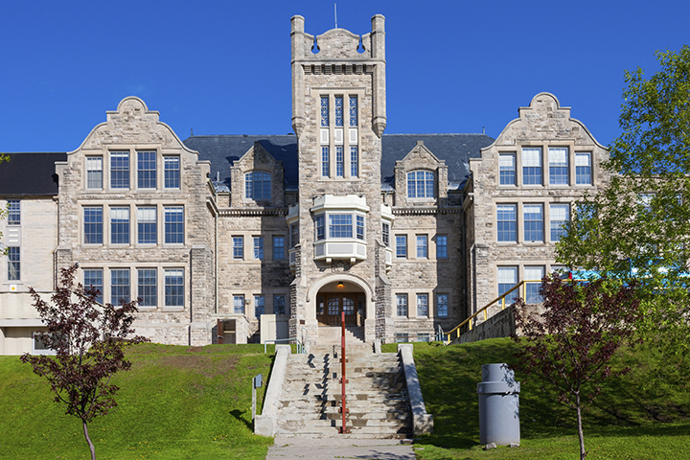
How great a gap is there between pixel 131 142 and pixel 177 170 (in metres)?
2.93

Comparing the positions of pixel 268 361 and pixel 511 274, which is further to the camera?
pixel 511 274

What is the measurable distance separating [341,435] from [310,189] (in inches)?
853

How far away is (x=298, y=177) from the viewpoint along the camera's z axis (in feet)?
148

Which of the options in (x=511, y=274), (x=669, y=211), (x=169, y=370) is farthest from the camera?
(x=511, y=274)

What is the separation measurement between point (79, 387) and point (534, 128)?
31.5 metres

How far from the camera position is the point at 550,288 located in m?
17.9

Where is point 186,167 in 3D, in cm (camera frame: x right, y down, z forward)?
(-871, -345, 4291)

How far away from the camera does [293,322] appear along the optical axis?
40.8 meters

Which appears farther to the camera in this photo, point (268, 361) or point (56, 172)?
point (56, 172)

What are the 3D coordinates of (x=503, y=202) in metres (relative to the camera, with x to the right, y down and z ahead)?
(8.67, -1.49, 42.75)

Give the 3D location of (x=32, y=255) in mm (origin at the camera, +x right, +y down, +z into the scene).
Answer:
(-17350, 1408, 43344)

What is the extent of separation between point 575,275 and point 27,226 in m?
31.2

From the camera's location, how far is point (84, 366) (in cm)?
1761

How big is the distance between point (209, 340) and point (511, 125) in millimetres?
20197

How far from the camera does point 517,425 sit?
63.3 ft

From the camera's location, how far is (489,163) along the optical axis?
42938mm

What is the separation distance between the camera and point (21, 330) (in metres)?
35.8

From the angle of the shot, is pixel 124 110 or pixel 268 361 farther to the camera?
pixel 124 110

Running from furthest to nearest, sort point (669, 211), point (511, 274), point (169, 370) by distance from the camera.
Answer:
1. point (511, 274)
2. point (169, 370)
3. point (669, 211)

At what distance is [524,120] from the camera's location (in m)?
43.2

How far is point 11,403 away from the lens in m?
25.3

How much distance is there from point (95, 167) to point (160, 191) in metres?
3.86
